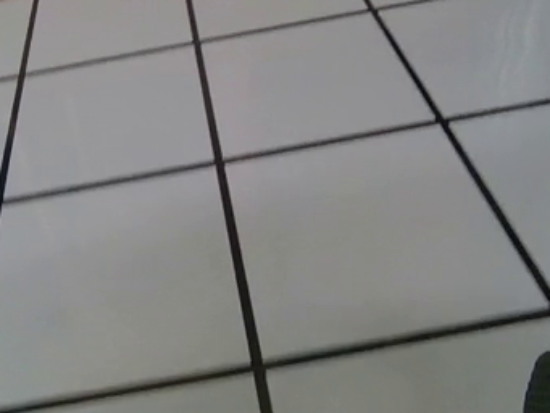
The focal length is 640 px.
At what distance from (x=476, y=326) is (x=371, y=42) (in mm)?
171

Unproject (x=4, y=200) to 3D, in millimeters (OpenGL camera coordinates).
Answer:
(-120, 2, -273)

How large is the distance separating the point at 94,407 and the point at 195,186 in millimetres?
102

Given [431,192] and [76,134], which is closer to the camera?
[431,192]

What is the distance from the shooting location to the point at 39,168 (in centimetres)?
28.5

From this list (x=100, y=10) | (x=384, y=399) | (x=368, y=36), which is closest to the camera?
(x=384, y=399)

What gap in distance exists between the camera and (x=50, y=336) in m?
0.225

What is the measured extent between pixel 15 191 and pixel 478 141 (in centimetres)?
20.4

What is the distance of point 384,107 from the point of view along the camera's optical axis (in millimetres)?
298

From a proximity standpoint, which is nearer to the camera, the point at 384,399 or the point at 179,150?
the point at 384,399

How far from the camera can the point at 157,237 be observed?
0.831ft

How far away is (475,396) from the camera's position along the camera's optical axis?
20.3 centimetres

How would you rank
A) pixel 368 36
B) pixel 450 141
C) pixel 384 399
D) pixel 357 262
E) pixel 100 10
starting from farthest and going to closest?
pixel 100 10
pixel 368 36
pixel 450 141
pixel 357 262
pixel 384 399

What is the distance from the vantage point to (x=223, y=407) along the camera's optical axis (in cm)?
20.5

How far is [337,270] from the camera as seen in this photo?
238 mm

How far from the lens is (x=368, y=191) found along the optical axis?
0.865ft

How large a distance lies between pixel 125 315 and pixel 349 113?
139 millimetres

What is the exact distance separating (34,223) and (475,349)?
17.6cm

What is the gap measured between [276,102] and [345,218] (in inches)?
3.16

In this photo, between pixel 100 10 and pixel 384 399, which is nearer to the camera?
pixel 384 399

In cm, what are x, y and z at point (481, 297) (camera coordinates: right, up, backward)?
(6.9, -3.0, -22.6)

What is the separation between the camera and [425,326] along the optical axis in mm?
220

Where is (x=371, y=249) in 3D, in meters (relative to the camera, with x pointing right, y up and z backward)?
(0.035, -0.016, -0.244)
